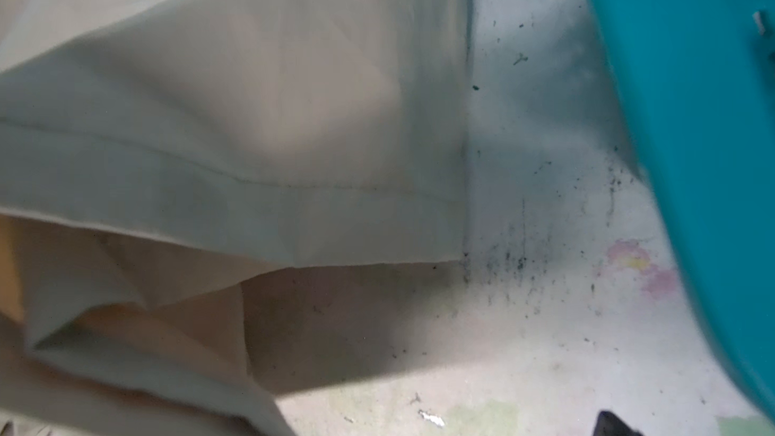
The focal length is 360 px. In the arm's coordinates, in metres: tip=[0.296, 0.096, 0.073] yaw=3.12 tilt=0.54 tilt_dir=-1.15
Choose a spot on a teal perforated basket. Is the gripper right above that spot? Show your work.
Teal perforated basket: pixel (762, 35)
Spot straight below the gripper: (454, 353)
Offset right in the image ≈ 0.111 m
Offset up in the image ≈ 0.113 m
Image right, in the arm's axes = (cos(yaw), sin(yaw)) = (cos(3.12), sin(3.12)) = (-1.000, 0.022)
Image up, in the arm's axes = (-sin(yaw), cos(yaw)) = (-0.022, -1.000)
Move = offset right × image right + offset up × image up = 0.111 × (-1.000, 0.022) + 0.113 × (-0.022, -1.000) = (-0.113, -0.111) m
Goal = tip + move = (0.296, 0.096) + (-0.113, -0.111) = (0.183, -0.015) m
Distance to move = √((-0.113)² + (-0.111)²) = 0.158 m
Lined up (within 0.02 m)? 0.158 ≥ 0.02, so no
